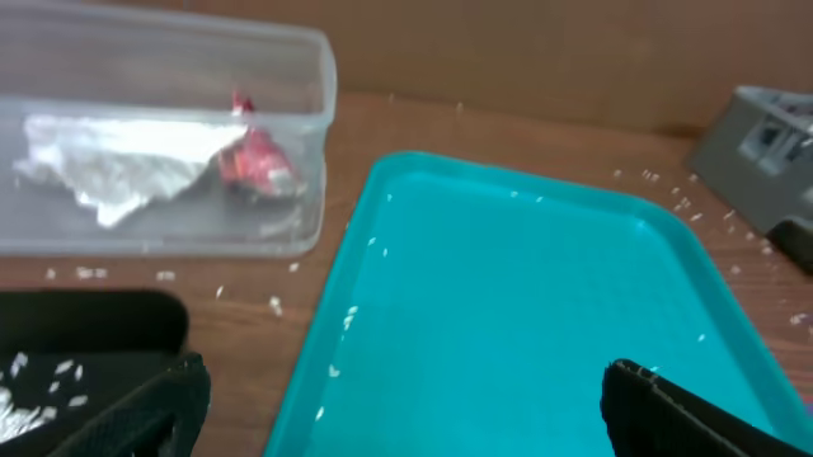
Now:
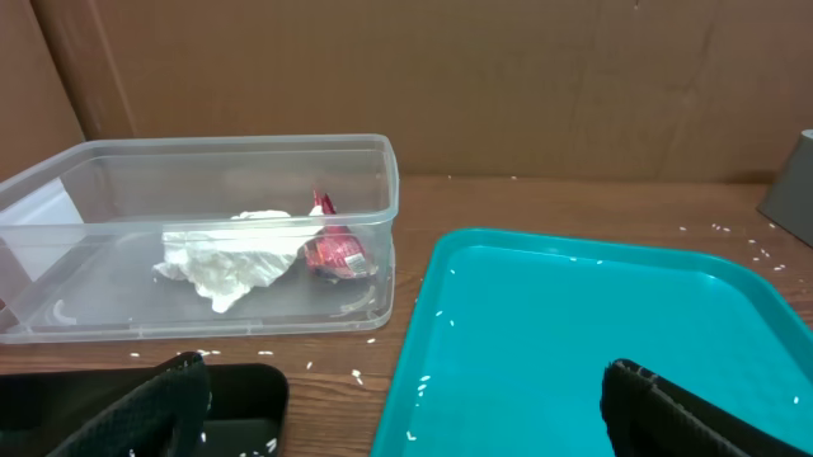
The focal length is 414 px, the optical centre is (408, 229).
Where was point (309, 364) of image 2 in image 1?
[219, 291]
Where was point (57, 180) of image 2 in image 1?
out of view
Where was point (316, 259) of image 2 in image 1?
[233, 172]
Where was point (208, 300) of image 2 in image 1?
[92, 210]
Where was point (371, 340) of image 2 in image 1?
[294, 267]
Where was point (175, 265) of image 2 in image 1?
[46, 165]
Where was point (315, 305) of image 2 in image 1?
[229, 224]
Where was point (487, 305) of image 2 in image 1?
[423, 236]
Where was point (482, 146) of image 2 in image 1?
[429, 66]
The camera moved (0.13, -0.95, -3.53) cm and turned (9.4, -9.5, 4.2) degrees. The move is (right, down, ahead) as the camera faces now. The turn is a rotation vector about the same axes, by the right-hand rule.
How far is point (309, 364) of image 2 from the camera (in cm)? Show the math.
Same point in image 1: (219, 291)
Lens distortion: small
Corrected for the turn = (219, 291) rotated by (-9.4, 9.5, -4.2) degrees = (298, 368)
Disparity in x = 298 - 309 = -11 px
Pixels from centre = 298 - 408 = -110 px
Depth = (focal length · move right - pixels from centre · move ahead) / disparity = (414 · 0.13 - (-110) · (-3.53)) / (-11) = (53.82 - 388.3) / (-11) = -334.48 / (-11) = 30.4 cm
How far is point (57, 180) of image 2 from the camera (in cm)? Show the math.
Same point in image 1: out of view, so can't triangulate
Depth by eye ≈ 37.6 cm
